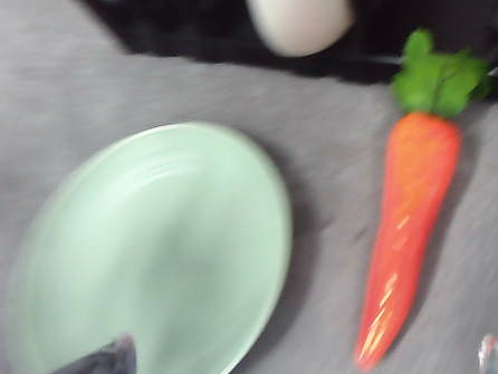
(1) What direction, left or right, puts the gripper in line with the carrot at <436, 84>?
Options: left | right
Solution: right
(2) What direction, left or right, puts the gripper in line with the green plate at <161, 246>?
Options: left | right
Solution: left
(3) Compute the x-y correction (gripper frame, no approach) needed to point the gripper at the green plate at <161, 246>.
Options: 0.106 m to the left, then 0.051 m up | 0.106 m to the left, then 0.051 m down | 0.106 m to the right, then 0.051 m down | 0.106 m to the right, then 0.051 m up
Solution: 0.106 m to the left, then 0.051 m down
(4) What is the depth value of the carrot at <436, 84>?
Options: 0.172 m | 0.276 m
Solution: 0.276 m
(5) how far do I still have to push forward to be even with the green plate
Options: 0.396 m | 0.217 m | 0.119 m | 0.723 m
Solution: 0.217 m
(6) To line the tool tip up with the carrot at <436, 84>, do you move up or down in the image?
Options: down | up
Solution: up
